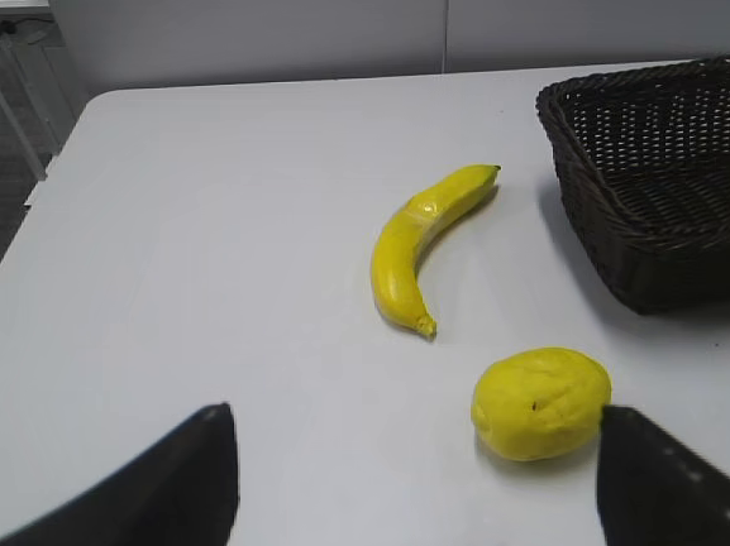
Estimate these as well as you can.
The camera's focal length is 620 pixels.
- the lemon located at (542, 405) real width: 8.5 centimetres
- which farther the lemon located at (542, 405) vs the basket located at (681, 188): the basket
